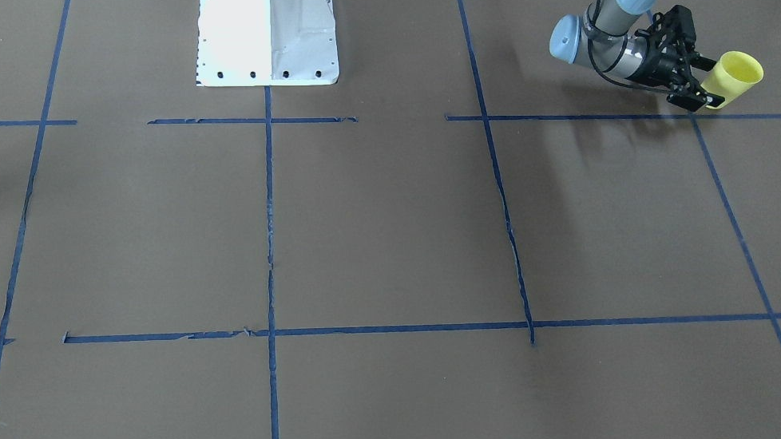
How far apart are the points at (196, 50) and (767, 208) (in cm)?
107.3
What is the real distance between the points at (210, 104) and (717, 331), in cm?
92.8
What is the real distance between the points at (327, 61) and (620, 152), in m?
0.567
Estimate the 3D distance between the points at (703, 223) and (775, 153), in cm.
23.3
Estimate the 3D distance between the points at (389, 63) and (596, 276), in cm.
54.5
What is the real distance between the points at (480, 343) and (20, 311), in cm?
70.3
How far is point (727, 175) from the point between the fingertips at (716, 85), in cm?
16.7
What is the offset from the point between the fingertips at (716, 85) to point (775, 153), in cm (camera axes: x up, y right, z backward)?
-12.4, 11.2, -0.6
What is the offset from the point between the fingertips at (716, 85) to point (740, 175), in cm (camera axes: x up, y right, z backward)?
-16.6, 3.8, 0.8
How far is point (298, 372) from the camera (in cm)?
81.5
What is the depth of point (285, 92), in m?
1.027
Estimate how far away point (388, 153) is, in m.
0.983
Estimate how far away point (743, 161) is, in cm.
101.4
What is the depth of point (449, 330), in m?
0.852
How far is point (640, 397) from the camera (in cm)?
81.8
